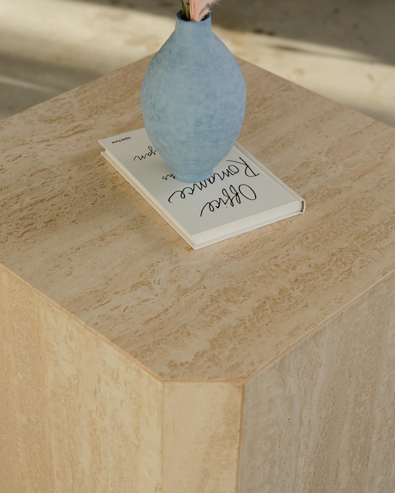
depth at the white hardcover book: 122.7 centimeters
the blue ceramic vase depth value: 115.2 centimeters
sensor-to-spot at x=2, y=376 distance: 126.4 centimeters
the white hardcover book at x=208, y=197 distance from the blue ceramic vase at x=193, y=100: 13.7 centimeters
